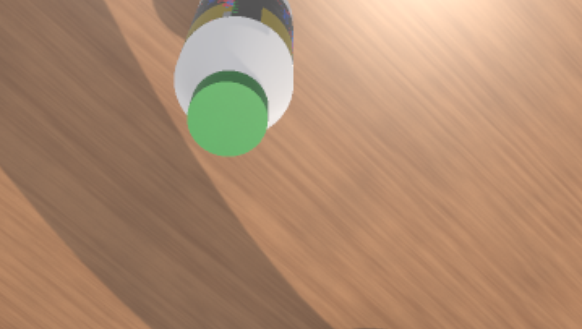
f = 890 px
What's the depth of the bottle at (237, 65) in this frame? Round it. 34 centimeters
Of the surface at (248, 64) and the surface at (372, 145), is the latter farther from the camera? Yes
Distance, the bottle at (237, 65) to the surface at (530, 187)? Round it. 22 centimeters
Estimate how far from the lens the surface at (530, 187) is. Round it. 49 centimeters
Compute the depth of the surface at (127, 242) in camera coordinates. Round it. 51 centimeters
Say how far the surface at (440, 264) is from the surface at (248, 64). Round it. 22 centimeters
